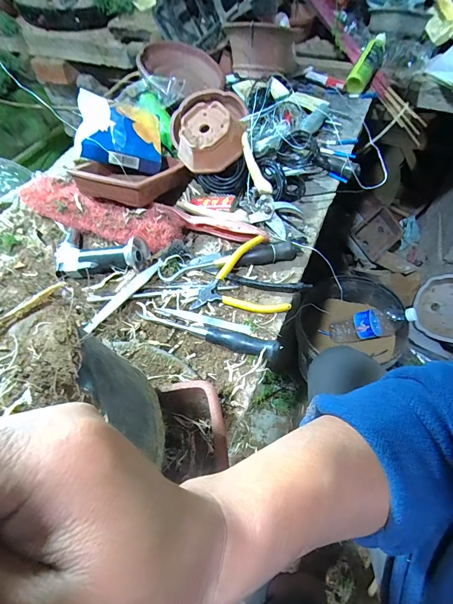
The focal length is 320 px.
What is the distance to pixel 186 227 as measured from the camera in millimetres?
481

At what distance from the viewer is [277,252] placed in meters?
0.432

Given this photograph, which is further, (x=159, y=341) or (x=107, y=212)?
(x=107, y=212)

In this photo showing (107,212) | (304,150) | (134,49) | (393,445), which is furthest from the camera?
(134,49)

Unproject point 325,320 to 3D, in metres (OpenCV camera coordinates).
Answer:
(0.297, 0.059, 0.948)

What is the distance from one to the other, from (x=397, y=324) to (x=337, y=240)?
42.0 centimetres

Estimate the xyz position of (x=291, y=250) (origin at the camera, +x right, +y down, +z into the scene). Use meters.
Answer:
(0.086, -0.065, 0.430)

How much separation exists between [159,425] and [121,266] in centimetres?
24.8

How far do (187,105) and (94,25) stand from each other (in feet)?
2.139

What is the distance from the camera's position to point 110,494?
3.58 inches

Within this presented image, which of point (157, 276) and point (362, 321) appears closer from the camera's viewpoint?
point (157, 276)

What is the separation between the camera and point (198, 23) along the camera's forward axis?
2.503 feet

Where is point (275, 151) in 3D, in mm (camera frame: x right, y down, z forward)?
(79, -229, 526)

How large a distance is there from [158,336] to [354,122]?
52.9cm

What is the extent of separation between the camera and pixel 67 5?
36.69 inches

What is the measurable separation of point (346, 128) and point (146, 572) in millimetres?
682

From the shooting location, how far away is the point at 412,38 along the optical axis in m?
0.643

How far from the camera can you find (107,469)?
9.4cm

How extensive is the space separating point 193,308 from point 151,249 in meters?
0.113

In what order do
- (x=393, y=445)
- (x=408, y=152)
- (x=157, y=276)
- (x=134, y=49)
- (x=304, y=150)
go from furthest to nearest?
(x=408, y=152)
(x=134, y=49)
(x=304, y=150)
(x=157, y=276)
(x=393, y=445)

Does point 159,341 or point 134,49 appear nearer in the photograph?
point 159,341

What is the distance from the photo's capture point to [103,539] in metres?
0.085

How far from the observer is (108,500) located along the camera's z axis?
90 millimetres
